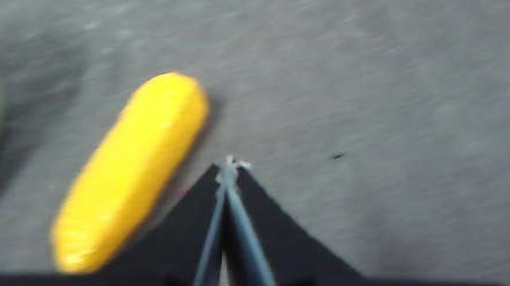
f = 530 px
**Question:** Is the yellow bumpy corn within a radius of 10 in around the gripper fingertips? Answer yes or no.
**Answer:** yes

